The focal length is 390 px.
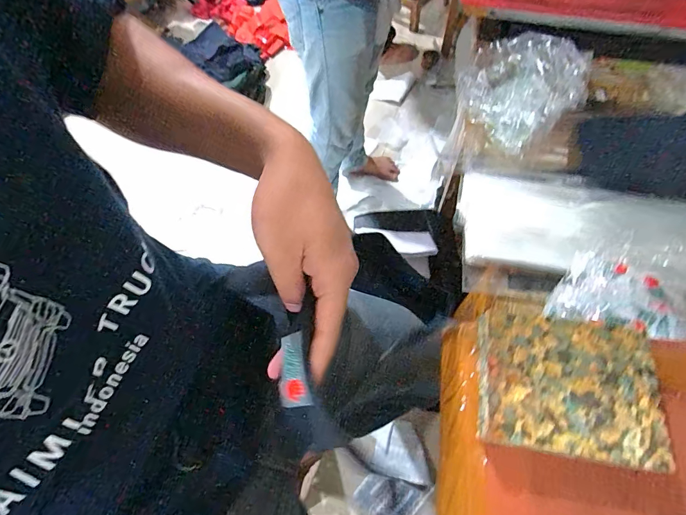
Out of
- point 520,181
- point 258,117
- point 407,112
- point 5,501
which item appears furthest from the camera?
point 407,112

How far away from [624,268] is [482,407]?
307 mm

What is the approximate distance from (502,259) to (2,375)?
1.663 feet

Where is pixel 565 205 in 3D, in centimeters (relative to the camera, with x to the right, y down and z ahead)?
(30.9, -7.3, 53.9)

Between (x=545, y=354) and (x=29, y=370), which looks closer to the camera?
(x=29, y=370)

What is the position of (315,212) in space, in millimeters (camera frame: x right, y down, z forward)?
(-19, -31, 270)

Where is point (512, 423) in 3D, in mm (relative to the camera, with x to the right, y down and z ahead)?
(133, 130, 304)

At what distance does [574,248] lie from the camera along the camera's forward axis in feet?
1.643

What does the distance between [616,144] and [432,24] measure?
4.805ft

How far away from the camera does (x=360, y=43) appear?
0.810 meters

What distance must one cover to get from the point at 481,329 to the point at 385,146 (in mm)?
1308

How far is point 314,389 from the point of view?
11.28 inches

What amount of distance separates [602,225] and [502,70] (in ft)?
1.086

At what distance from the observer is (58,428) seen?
0.730ft

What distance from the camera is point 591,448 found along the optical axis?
296mm

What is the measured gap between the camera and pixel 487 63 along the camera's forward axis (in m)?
0.660

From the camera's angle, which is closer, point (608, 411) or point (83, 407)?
point (83, 407)

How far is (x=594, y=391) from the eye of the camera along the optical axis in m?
0.315

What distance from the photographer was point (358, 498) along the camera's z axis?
3.392ft

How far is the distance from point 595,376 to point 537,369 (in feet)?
0.154

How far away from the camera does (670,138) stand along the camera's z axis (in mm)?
552

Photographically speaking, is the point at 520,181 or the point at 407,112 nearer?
the point at 520,181

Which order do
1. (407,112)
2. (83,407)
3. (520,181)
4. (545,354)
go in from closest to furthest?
(83,407), (545,354), (520,181), (407,112)
